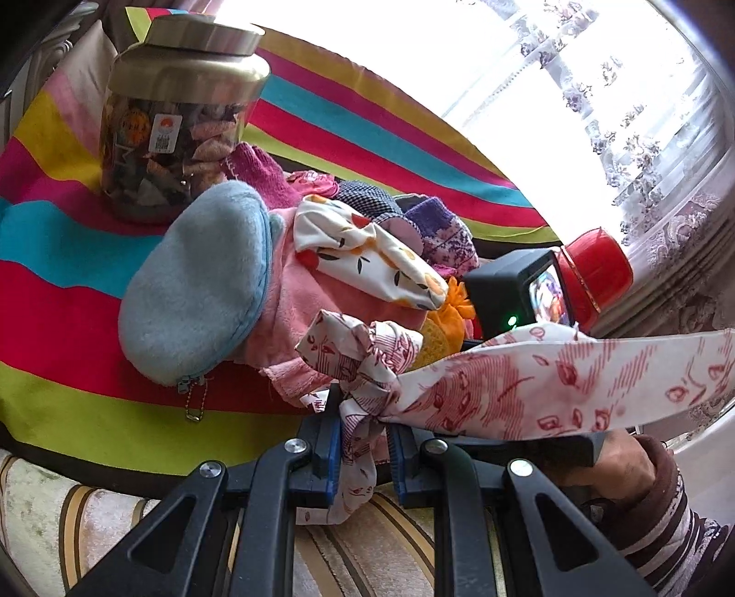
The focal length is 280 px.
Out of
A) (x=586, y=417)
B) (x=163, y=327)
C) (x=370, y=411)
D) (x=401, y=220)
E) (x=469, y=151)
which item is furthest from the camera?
(x=469, y=151)

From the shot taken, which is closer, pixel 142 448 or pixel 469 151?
pixel 142 448

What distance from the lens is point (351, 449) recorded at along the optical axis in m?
0.097

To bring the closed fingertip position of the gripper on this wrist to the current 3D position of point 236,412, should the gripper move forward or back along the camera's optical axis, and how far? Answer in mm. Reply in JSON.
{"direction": "forward", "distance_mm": 28}

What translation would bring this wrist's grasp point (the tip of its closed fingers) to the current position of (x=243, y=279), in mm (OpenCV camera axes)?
(-61, -52, 3)

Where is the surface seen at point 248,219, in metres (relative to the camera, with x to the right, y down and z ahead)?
(-0.061, -0.050, 0.134)

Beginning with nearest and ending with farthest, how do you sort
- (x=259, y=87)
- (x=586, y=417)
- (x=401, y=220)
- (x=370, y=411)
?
1. (x=586, y=417)
2. (x=370, y=411)
3. (x=259, y=87)
4. (x=401, y=220)

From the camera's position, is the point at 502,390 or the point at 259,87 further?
the point at 259,87

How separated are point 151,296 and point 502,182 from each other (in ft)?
2.428

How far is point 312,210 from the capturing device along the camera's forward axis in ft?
0.559

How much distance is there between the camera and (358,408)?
0.096m

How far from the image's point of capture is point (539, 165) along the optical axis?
0.661m

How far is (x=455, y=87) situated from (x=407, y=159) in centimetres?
25.3

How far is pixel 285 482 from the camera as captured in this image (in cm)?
6.3

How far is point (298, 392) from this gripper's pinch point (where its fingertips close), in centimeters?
3.6

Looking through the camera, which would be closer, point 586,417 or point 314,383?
point 586,417

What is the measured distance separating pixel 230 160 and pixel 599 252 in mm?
355

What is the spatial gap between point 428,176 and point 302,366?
519 mm

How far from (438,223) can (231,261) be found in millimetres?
269

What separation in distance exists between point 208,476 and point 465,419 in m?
0.079

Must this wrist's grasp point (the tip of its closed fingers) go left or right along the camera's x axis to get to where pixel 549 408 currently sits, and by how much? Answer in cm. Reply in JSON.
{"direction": "right", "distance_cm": 5.7}

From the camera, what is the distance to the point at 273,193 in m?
0.204

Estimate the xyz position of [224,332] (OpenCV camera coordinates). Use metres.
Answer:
(-0.070, 0.009, 0.131)

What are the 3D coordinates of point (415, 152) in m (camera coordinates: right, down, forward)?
(0.103, -0.328, 0.501)

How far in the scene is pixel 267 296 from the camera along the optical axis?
5.90 inches

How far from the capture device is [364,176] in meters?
0.445

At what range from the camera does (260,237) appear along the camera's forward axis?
0.450ft
